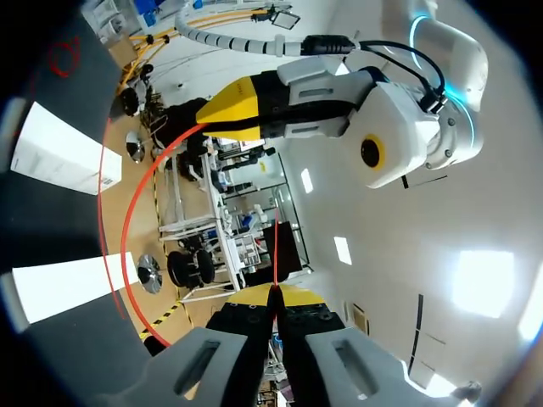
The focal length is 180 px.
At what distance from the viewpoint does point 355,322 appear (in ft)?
10.413

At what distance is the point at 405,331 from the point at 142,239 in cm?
342.1

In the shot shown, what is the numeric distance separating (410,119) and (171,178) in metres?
2.768

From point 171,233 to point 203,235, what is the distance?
42.27 inches

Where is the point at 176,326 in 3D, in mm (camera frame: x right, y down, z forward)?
(-1015, 1206, 1306)

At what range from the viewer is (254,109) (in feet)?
0.357

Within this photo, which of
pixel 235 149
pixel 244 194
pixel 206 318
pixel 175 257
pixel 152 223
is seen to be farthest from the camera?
pixel 244 194

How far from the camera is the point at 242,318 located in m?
0.063

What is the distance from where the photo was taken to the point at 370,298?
8.421ft

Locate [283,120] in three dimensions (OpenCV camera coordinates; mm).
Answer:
(6, -68, 129)

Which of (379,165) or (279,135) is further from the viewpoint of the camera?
(279,135)

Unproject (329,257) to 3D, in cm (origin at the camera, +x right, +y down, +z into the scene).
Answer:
(134.6, 125.9, 424.1)

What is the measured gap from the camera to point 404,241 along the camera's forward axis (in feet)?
5.422

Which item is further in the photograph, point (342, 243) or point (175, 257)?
point (342, 243)

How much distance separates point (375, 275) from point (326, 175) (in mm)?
2112

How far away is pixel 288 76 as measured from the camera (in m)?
0.092

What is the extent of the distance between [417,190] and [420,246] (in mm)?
595

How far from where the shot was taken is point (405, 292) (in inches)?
64.47

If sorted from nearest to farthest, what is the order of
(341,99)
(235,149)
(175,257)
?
(341,99), (175,257), (235,149)

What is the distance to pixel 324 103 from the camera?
4.66 inches

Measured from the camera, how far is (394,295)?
1871mm

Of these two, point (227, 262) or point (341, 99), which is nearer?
point (341, 99)

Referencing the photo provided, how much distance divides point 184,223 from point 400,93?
193.8 centimetres
